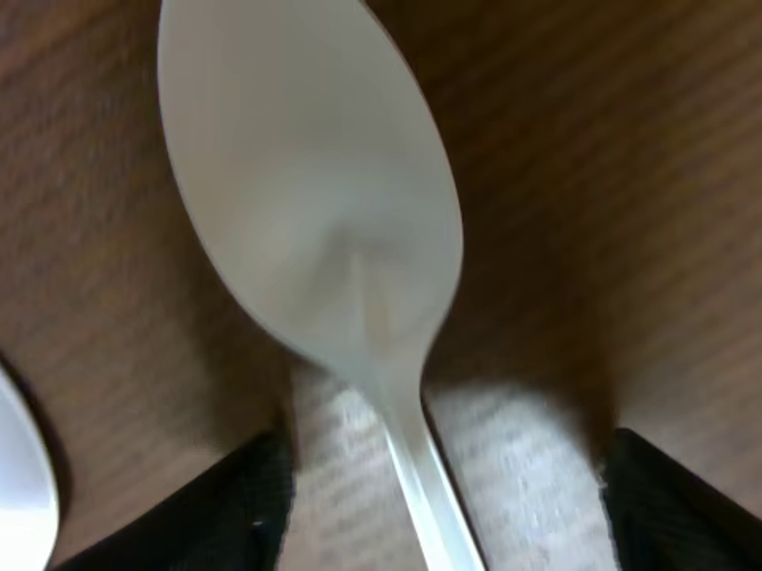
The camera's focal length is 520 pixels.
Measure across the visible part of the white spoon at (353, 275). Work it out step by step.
Actual size: about 3.8 cm
Edges: (249, 310), (461, 239)
Size in pixels = sqrt((461 - 249)^2 + (310 - 239)^2) = 224 px
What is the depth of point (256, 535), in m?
0.082
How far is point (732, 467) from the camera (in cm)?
9.9
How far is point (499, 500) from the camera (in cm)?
10.1
